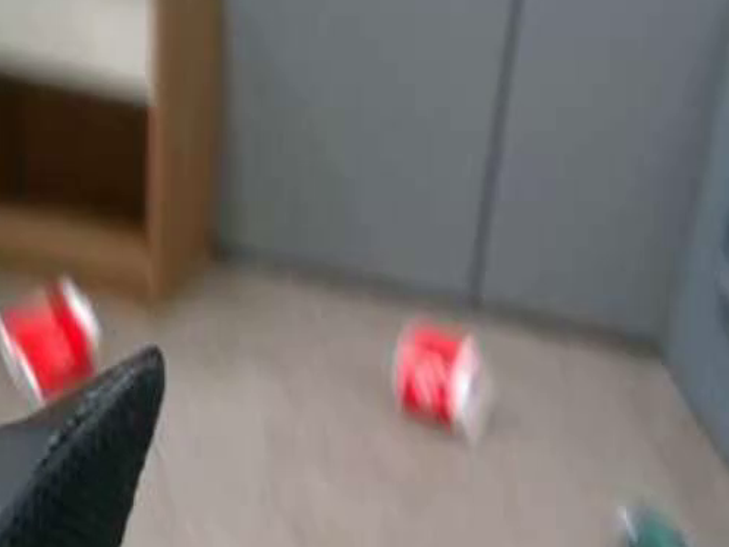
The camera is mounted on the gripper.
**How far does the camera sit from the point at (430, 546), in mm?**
779 millimetres

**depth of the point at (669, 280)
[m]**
1.407 metres

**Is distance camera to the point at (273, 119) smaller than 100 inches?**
Yes

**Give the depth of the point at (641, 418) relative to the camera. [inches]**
45.0 inches

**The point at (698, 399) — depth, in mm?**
1139 millimetres

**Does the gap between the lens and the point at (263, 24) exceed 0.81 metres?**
Yes

